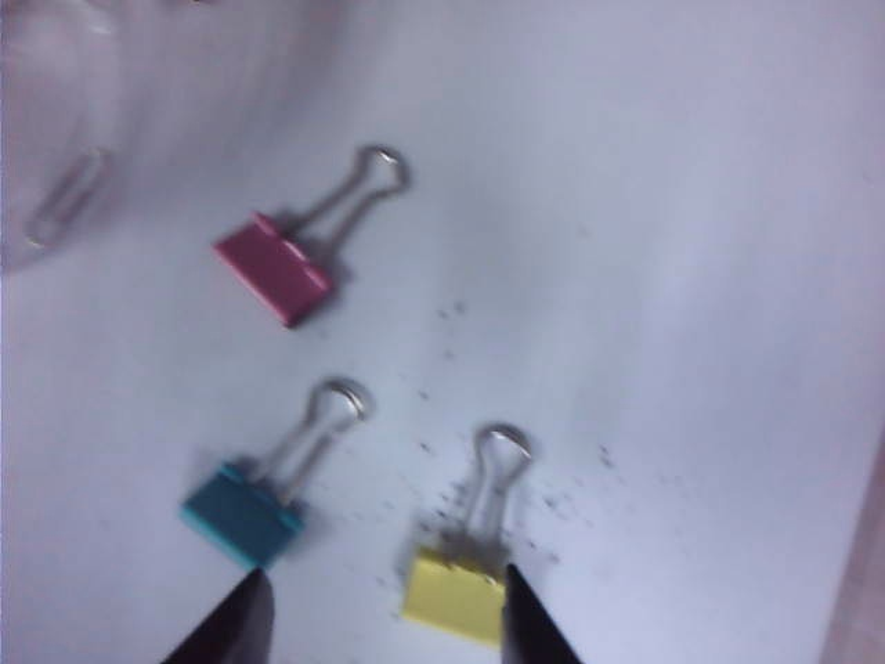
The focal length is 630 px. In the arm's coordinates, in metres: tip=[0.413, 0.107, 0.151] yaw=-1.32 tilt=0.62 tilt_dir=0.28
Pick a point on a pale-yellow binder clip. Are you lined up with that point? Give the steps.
Pale-yellow binder clip: pixel (457, 587)
Going straight down, the gripper lands at: (423, 494)
Gap right in the image ≈ 0.009 m
Gap up in the image ≈ -0.020 m
Image right, in the arm's axes = (cos(yaw), sin(yaw)) = (cos(-1.32), sin(-1.32)) = (0.248, -0.969)
Image up, in the arm's axes = (-sin(yaw), cos(yaw)) = (0.969, 0.248)
Move = gap right × image right + gap up × image up = 0.009 × (0.248, -0.969) + (-0.020) × (0.969, 0.248) = (-0.017, -0.014) m
Goal = tip + move = (0.413, 0.107) + (-0.017, -0.014) = (0.396, 0.093) m
Distance to move = √((-0.017)² + (-0.014)²) = 0.022 m
Lined up (within 0.02 m)? 0.022 ≥ 0.02, so no
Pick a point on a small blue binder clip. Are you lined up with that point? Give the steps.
Small blue binder clip: pixel (246, 518)
Going straight down, the gripper lands at: (423, 494)
Gap right in the image ≈ -0.042 m
Gap up in the image ≈ -0.005 m
Image right, in the arm's axes = (cos(yaw), sin(yaw)) = (cos(-1.32), sin(-1.32)) = (0.248, -0.969)
Image up, in the arm's axes = (-sin(yaw), cos(yaw)) = (0.969, 0.248)
Move = gap right × image right + gap up × image up = -0.042 × (0.248, -0.969) + (-0.005) × (0.969, 0.248) = (-0.015, 0.039) m
Goal = tip + move = (0.413, 0.107) + (-0.015, 0.039) = (0.398, 0.146) m
Distance to move = √((-0.015)² + 0.039²) = 0.042 m
Lined up (within 0.02 m)? 0.042 ≥ 0.02, so no
